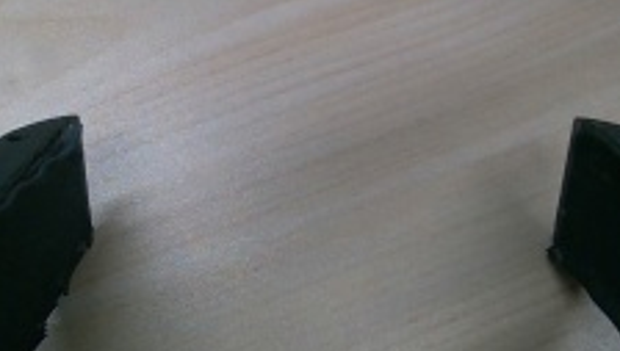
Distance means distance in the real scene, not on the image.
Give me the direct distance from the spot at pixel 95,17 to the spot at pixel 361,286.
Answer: That's roughly 7.6 cm.
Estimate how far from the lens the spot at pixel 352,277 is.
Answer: About 10.2 cm from the camera.
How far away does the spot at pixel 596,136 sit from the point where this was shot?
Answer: It's 8.4 cm away.
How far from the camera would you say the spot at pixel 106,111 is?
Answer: It's about 11.2 cm away.
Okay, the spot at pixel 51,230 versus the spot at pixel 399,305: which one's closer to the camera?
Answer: The spot at pixel 51,230 is closer to the camera.
